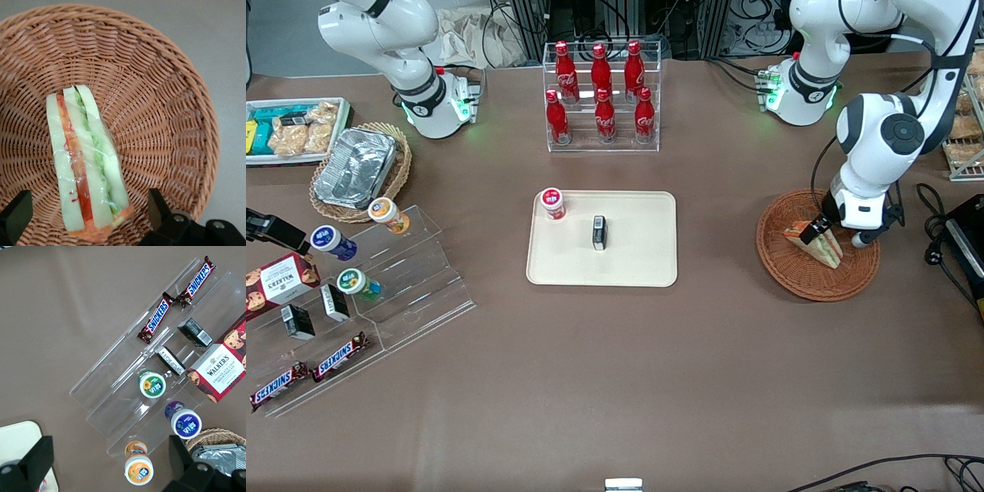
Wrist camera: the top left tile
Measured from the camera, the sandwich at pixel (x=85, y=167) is 15.8 centimetres away.
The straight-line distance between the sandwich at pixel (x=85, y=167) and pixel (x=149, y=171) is 11.5 centimetres.
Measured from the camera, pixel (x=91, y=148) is 16.4 centimetres away.
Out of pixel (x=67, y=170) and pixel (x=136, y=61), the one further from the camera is pixel (x=136, y=61).
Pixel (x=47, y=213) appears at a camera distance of 24.2 centimetres.
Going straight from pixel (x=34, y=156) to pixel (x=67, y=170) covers 10.3 centimetres.
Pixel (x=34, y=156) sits 23.7 centimetres from the camera.
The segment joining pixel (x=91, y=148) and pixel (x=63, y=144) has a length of 2.4 centimetres.
